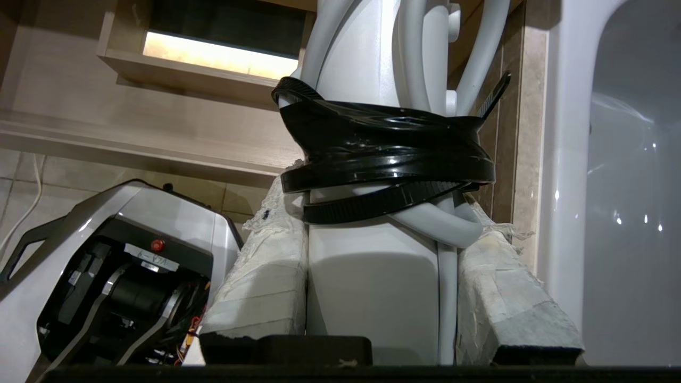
[request] For the point at (528, 155) and the point at (162, 144), which is farther from the camera? Answer in a sentence.
[reply] Of the point at (528, 155) and the point at (162, 144), the one sitting further away is the point at (162, 144).
[request] What's the distance from my viewpoint to the point at (495, 201)? Answer in a sentence.
[reply] Relative to the camera, the point at (495, 201) sits at a depth of 594 mm.
[request] Tell me the distance from the viewpoint to the point at (243, 24). Answer in a sentence.
[reply] The range from the camera to the point at (243, 24) is 882 mm.
